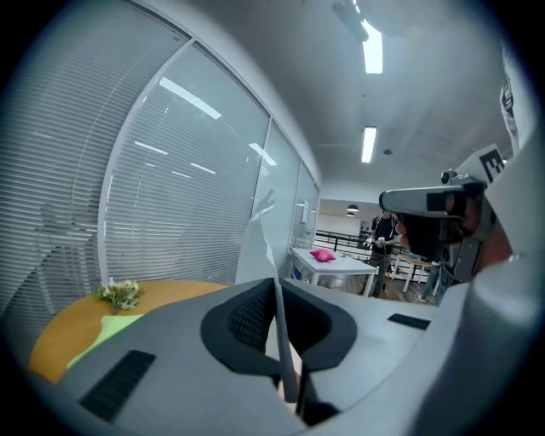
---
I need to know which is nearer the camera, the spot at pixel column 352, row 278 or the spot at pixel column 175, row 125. the spot at pixel column 175, row 125
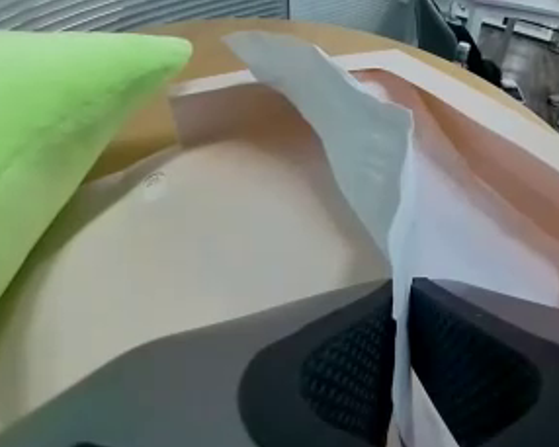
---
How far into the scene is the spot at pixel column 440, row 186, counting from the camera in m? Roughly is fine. 0.2 meters
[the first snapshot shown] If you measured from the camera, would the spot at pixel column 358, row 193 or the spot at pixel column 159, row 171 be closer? the spot at pixel column 159, row 171
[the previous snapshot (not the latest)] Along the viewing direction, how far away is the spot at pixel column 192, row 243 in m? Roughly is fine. 0.8 meters
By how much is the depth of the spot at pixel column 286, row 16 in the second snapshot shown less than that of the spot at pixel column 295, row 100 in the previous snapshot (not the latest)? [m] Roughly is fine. 0.9 meters
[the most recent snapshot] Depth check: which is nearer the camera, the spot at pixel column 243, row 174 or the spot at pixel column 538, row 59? the spot at pixel column 243, row 174
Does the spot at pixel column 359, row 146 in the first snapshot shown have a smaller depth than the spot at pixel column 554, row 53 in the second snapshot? no
